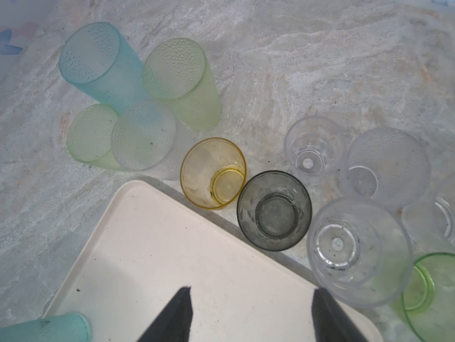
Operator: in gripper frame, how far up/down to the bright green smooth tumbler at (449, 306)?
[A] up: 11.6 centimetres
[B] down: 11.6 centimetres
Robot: B
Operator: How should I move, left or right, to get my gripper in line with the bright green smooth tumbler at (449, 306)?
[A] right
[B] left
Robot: A
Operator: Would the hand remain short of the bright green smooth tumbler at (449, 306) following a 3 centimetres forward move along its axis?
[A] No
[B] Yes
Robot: B
